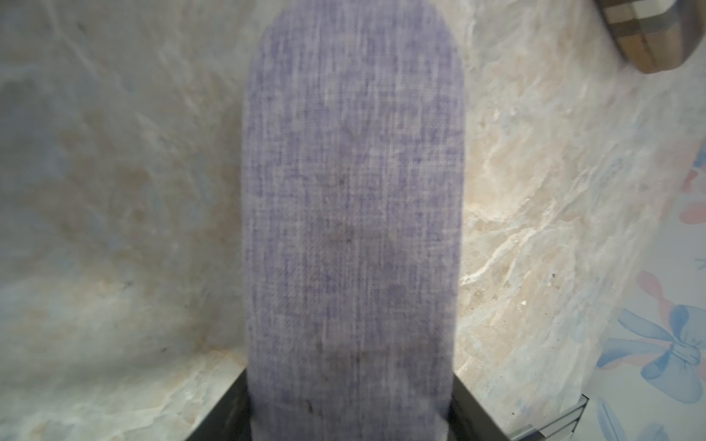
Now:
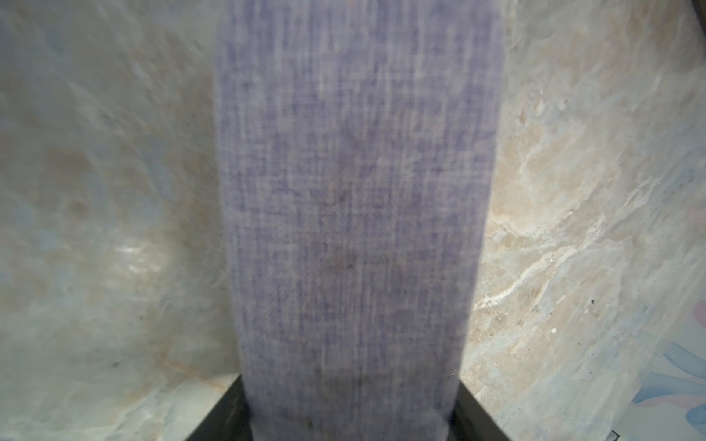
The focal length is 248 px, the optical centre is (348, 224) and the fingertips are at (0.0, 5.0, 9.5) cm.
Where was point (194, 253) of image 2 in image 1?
[229, 247]
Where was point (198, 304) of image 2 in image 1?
[232, 292]
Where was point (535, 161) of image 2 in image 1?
[495, 158]
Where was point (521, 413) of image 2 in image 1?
[503, 380]
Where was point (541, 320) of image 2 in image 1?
[512, 293]
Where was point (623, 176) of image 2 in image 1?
[567, 167]
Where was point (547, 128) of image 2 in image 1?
[503, 131]
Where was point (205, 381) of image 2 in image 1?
[236, 361]
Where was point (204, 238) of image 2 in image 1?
[238, 235]
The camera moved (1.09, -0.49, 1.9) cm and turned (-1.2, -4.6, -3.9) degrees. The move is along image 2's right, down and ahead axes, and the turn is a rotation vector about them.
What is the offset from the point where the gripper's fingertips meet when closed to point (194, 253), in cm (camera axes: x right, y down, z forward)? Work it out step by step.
Match in image 1: (229, 247)
Lens distortion: small
Corrected for the turn = (229, 247) rotated by (1.2, 4.6, 3.9) degrees = (252, 234)
Disparity in x = 252 − 194 = 58 px
Pixels from centre = 252 − 348 = -96 px
Depth = (focal length × move right − pixels from centre × move ahead) ÷ disparity = (248 × 1.09 − (-96) × 1.9) ÷ 58 = (270.32 − (-182.4)) ÷ 58 = 452.72 ÷ 58 = 7.8 cm
Right of the camera = (x − centre x) × depth ÷ focal length = (194 − 348) × 7.8 ÷ 248 = -4.8 cm
Down from the camera = (y − centre y) × depth ÷ focal length = (253 − 224) × 7.8 ÷ 248 = 0.9 cm
From the fingertips = (right, down, depth) − fingertips = (-4.8, 0.9, 7.8) − (0.0, 5.0, 9.5) = (-4.8, -4.1, -1.7) cm
Would the fingertips close on that exact spot? no
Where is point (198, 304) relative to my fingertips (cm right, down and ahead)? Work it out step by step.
Match in image 1: (232, 292)
Lens distortion: small
Corrected for the turn = (232, 292) rotated by (1.2, 4.6, 3.9) degrees = (252, 277)
Disparity in x = 252 − 198 = 54 px
Pixels from centre = 252 − 348 = -96 px
Depth = (focal length × move right − pixels from centre × move ahead) ÷ disparity = (248 × 1.09 − (-96) × 1.9) ÷ 54 = (270.32 − (-182.4)) ÷ 54 = 452.72 ÷ 54 = 8.4 cm
Right of the camera ≈ -5.1 cm
Down from the camera ≈ 2.5 cm
From the fingertips = (right, down, depth) − fingertips = (-5.1, 2.5, 8.4) − (0.0, 5.0, 9.5) = (-5.1, -2.5, -1.1) cm
Would the fingertips close on that exact spot? no
